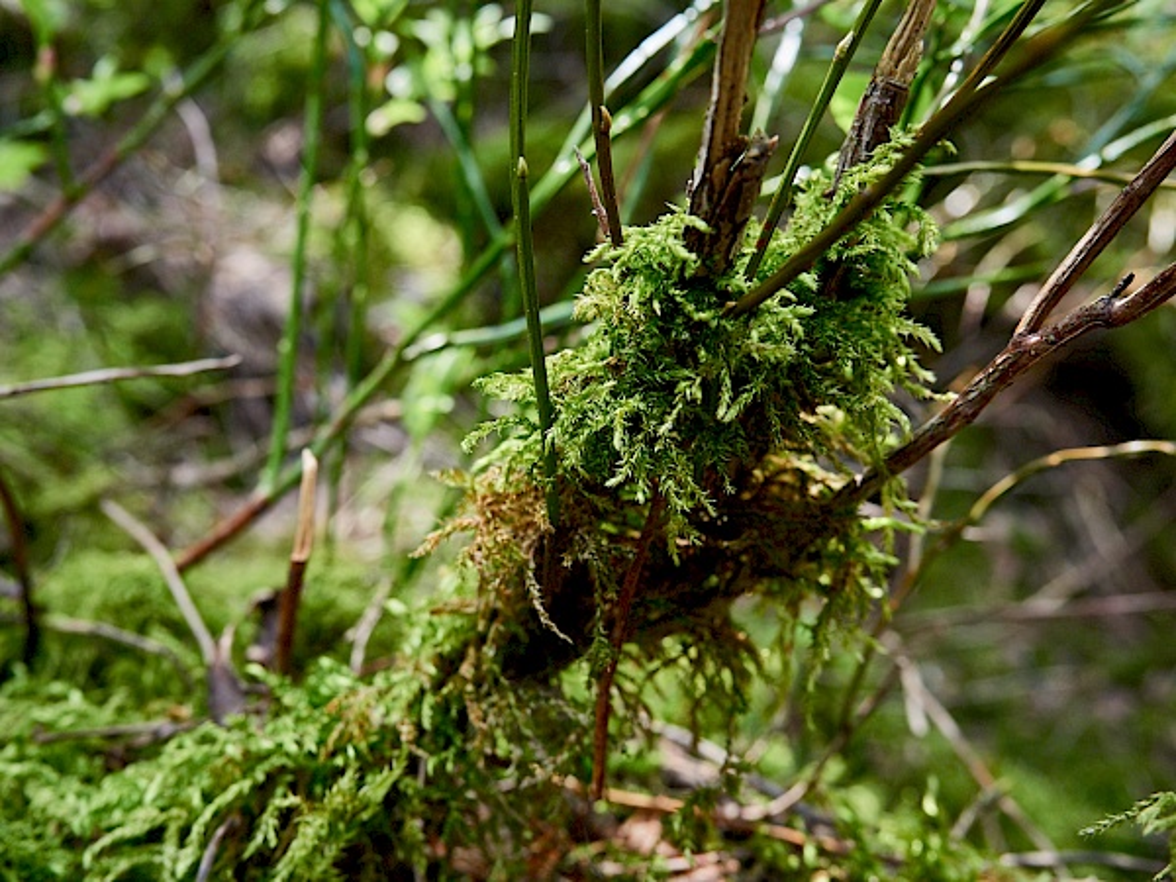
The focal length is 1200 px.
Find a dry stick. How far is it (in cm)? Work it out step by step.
Pixel: (620, 641)
Endpoints: (592, 794), (655, 489)
Size in pixels = √((655 - 592)² + (794 - 489)²) = 311 px
Real size ≈ 5.7 cm
Distance from the camera = focal length · real size / size in pixels = 1200 · 5.7 / 311 = 22.0 cm
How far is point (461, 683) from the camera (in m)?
0.24
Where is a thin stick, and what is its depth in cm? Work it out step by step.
Pixel: (463, 287)
Endpoints: (185, 569), (698, 44)
Size in pixels = √((698 - 185)² + (569 - 44)²) = 734 px
Real size ≈ 17.8 cm
Distance from the camera = focal length · real size / size in pixels = 1200 · 17.8 / 734 = 29.1 cm
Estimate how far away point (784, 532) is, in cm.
22.9
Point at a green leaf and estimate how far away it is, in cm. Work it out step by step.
Pixel: (104, 89)
Endpoints: (63, 104), (144, 73)
Size in pixels = √((144 - 63)² + (104 - 73)²) = 87 px
Real size ≈ 2.8 cm
Distance from the camera = focal length · real size / size in pixels = 1200 · 2.8 / 87 = 38.6 cm
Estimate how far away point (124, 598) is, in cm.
35.2
